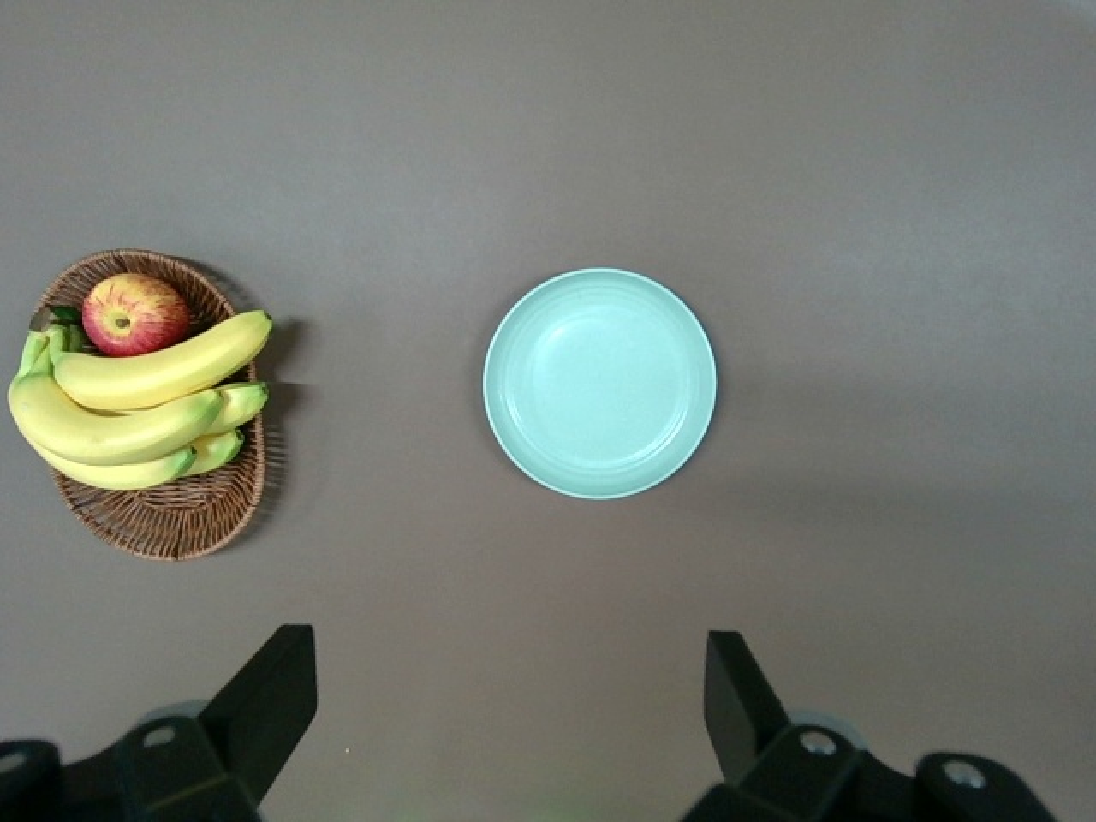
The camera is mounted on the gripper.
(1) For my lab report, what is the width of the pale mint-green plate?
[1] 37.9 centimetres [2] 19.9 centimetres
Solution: 2
